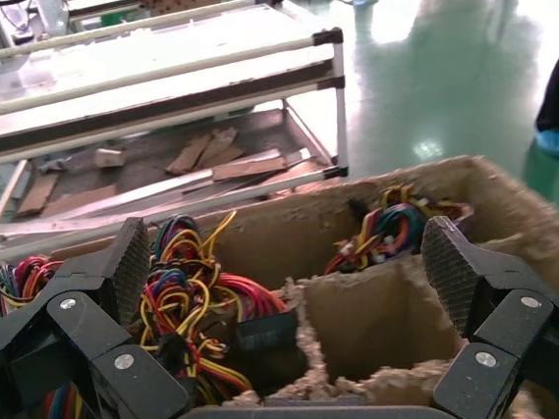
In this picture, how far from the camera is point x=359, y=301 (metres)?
0.33 meters.
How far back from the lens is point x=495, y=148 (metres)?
2.12 meters.
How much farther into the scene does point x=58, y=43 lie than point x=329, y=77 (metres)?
0.37 meters.
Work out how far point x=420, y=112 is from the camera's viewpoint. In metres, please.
2.52 meters.
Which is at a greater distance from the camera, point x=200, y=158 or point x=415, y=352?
Point x=200, y=158.
